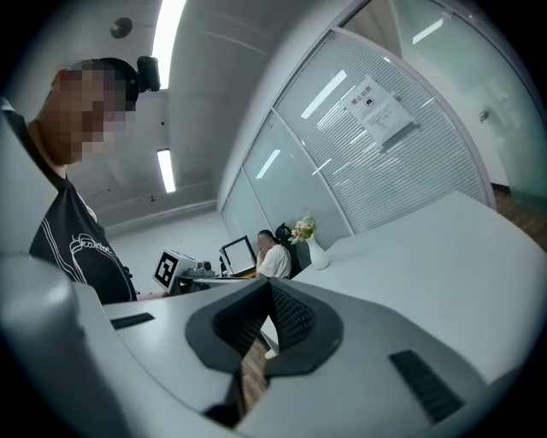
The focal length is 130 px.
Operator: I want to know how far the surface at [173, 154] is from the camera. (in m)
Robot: ~2.35 metres.
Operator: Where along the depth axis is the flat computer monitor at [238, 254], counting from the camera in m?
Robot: ~1.70 metres.
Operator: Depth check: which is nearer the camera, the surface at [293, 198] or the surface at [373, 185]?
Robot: The surface at [373, 185].
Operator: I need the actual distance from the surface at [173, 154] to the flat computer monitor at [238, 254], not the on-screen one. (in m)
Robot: ~2.73 metres.
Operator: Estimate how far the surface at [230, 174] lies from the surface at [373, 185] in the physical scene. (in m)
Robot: ~2.51 metres.
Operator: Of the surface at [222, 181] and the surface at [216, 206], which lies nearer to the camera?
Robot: The surface at [222, 181].
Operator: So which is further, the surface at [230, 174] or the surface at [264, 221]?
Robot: The surface at [230, 174].
